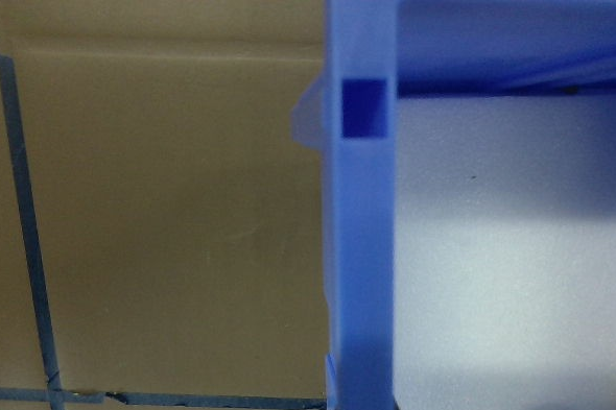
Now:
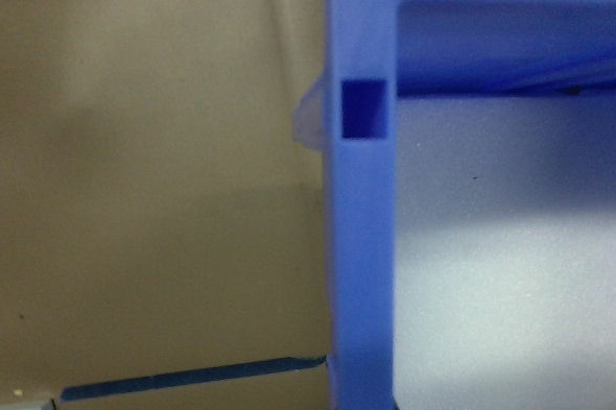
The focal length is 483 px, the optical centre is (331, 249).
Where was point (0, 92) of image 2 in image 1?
out of view
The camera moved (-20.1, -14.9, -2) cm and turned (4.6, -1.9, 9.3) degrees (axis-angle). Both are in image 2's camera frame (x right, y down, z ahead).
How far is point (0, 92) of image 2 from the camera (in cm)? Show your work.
Match in image 1: out of view, so can't triangulate
Depth: about 27.3 cm
